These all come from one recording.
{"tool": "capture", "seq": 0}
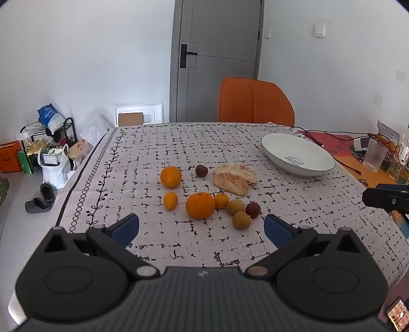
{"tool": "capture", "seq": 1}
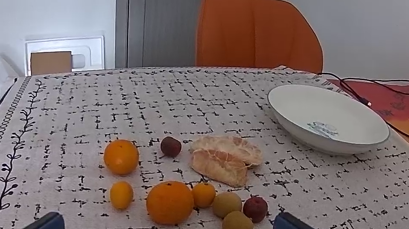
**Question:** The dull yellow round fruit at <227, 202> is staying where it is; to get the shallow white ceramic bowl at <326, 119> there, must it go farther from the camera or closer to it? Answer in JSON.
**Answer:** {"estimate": "closer"}

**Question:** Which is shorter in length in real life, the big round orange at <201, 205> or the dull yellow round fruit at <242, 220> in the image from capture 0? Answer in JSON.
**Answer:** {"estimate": "dull yellow round fruit"}

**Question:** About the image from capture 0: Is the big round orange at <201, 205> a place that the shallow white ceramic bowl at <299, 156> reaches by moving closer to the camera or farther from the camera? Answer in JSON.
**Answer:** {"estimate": "closer"}

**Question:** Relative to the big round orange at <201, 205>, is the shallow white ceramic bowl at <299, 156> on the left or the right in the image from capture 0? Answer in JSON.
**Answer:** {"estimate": "right"}

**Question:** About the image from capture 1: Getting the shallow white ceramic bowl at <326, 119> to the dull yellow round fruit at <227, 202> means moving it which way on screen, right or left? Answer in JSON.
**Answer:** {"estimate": "left"}

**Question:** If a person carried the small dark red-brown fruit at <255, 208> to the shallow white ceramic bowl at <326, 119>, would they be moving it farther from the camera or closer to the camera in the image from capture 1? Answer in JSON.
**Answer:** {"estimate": "farther"}

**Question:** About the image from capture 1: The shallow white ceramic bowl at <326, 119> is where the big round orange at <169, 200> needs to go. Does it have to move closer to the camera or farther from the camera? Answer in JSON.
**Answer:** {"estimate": "farther"}

